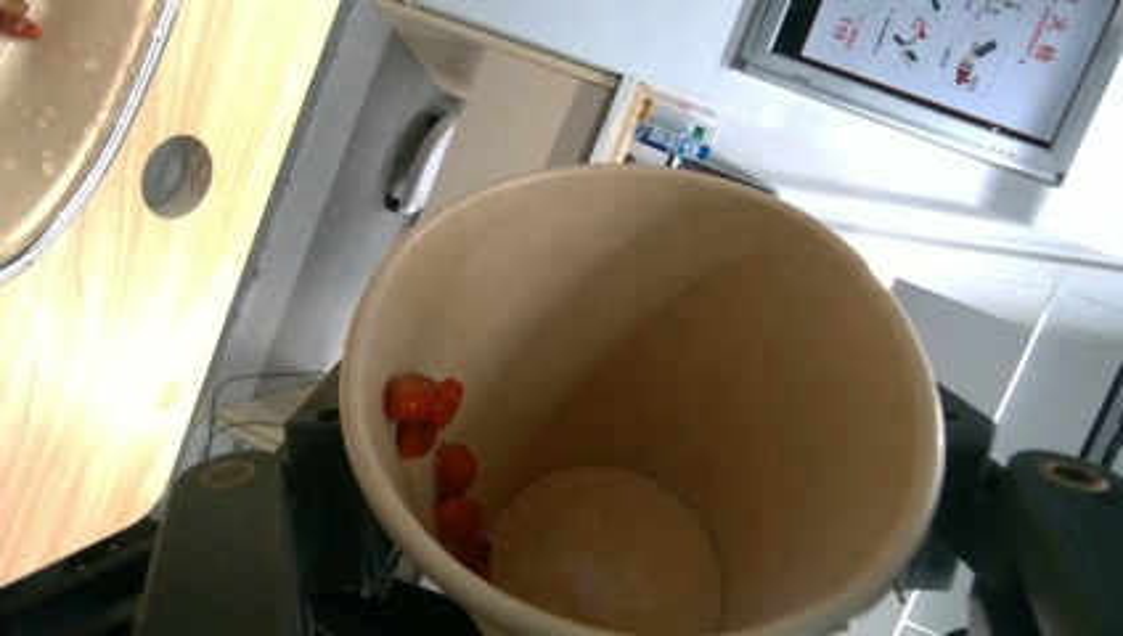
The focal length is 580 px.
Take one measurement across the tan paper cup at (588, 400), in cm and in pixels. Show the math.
Physical size ≈ 7.1 cm
Edge pixels: (342, 403), (936, 397)
Size in the image = √((936 − 342)² + (403 − 397)²) = 594 px
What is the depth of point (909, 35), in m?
1.298
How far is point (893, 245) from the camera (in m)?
1.820
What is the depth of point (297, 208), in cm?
147.5
